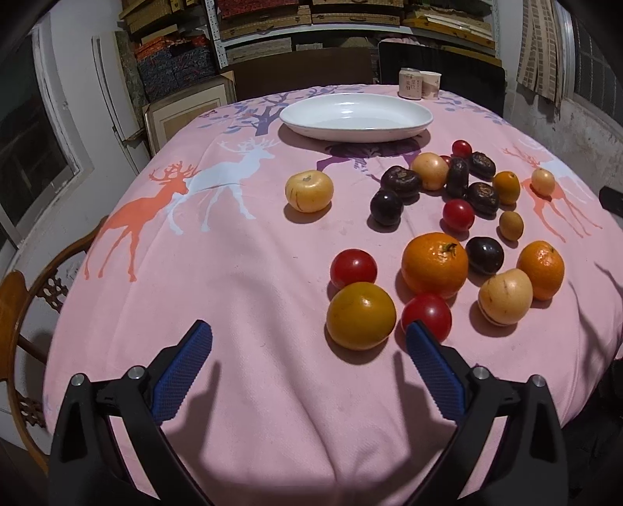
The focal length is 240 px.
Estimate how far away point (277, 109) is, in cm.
47.1
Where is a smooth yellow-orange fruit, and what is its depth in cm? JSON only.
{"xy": [362, 311], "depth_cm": 11.2}
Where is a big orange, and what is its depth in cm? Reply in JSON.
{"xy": [433, 259], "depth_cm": 12.7}
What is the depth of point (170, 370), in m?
0.07
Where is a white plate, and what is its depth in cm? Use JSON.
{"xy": [338, 116], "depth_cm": 39.0}
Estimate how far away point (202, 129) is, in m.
0.47
